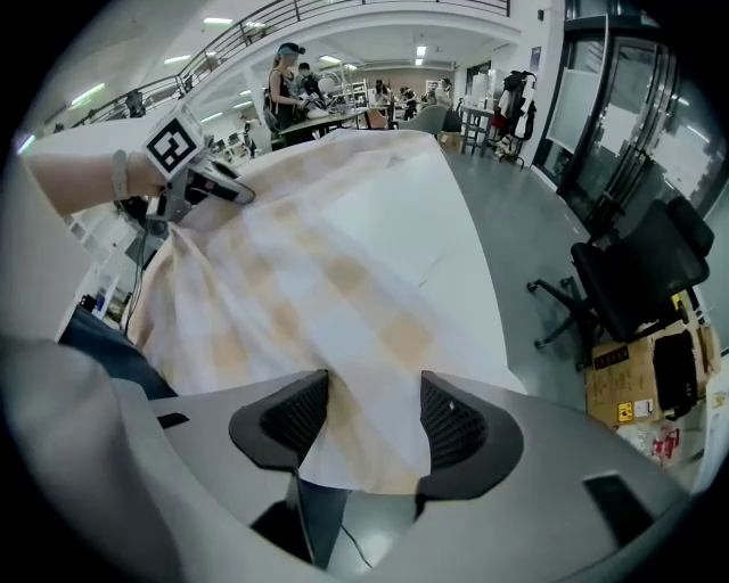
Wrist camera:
depth check: the point at (469, 172) vs the point at (419, 235), which is farther
Reply in plain English.
Answer: The point at (469, 172), by depth.
depth check: the point at (472, 157) vs the point at (473, 237), which is farther
Reply in plain English.
Answer: The point at (472, 157), by depth.
depth check: the point at (522, 238) vs the point at (447, 245), which is farther
Reply in plain English.
Answer: The point at (522, 238), by depth.
